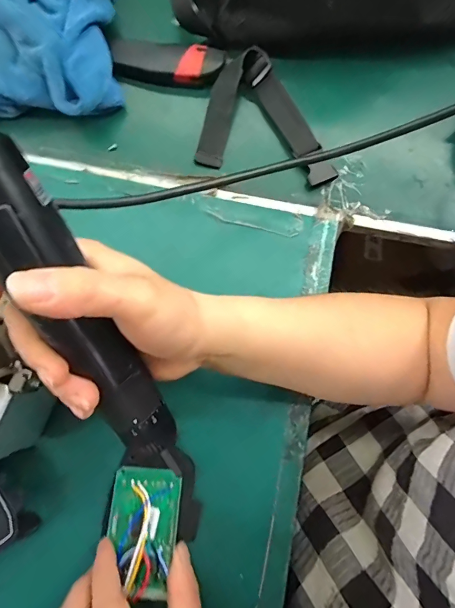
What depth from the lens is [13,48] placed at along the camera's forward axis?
0.345 m

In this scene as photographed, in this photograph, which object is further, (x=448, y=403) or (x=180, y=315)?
(x=448, y=403)

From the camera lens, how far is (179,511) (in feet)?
1.025

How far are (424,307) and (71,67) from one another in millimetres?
361

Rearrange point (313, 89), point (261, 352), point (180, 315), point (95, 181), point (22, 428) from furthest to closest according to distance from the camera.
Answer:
point (313, 89), point (95, 181), point (22, 428), point (261, 352), point (180, 315)

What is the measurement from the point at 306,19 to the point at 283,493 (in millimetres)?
418

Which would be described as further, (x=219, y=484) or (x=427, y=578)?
(x=219, y=484)

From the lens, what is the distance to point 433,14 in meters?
0.331

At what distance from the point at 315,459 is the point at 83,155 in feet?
1.257

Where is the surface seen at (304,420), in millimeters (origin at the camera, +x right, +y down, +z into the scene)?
(63, 93, 326)

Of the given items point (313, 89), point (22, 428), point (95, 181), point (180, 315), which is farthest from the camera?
point (313, 89)

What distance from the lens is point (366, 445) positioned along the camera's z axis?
16.29 inches

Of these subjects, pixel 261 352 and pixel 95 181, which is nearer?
pixel 261 352

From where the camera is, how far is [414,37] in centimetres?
35.6

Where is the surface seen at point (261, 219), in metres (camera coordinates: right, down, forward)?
(0.032, -0.078, 0.351)

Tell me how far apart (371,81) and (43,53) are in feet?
1.052

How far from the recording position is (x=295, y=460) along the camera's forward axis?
31.9cm

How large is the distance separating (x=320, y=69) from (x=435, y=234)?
8.17 inches

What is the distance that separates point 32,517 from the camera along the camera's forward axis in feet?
1.017

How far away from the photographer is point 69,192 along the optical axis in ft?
1.150

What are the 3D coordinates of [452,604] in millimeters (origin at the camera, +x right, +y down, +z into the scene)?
(134, 177, 244)

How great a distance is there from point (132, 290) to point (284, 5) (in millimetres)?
326

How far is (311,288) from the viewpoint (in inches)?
13.44
